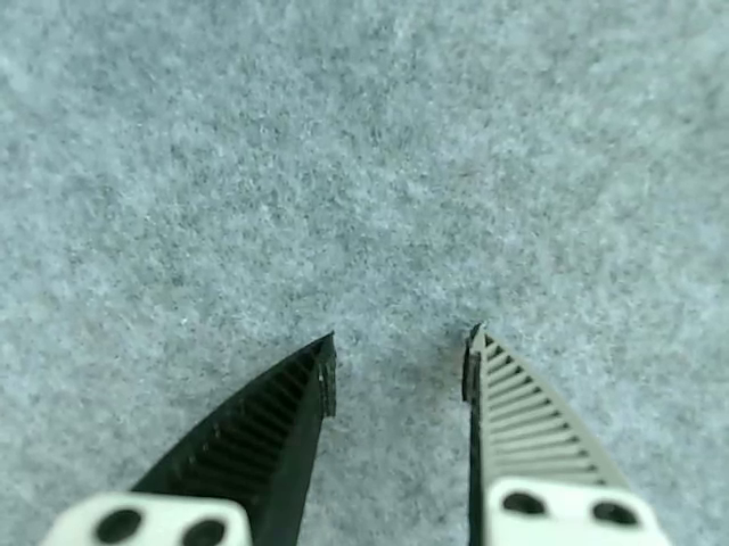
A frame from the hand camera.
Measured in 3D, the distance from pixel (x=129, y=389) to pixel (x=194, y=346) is 0.02 metres.
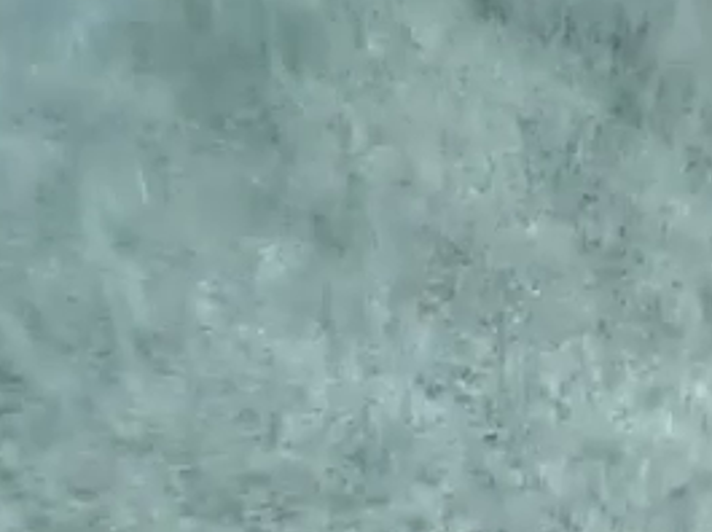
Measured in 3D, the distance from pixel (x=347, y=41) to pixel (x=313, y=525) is 0.06 metres.
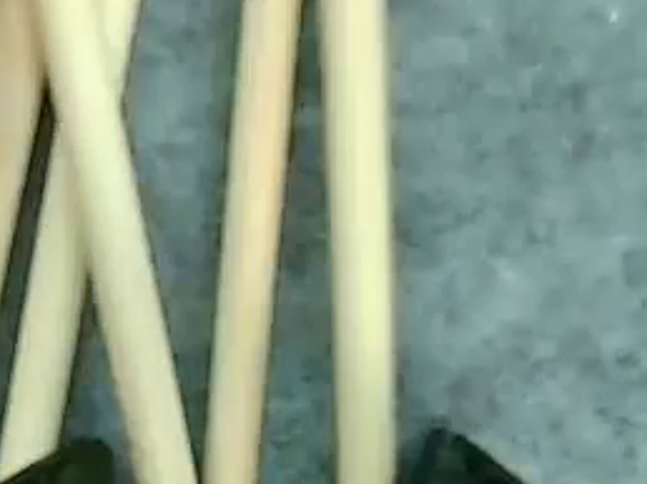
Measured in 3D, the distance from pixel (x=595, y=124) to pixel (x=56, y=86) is 0.06 metres.
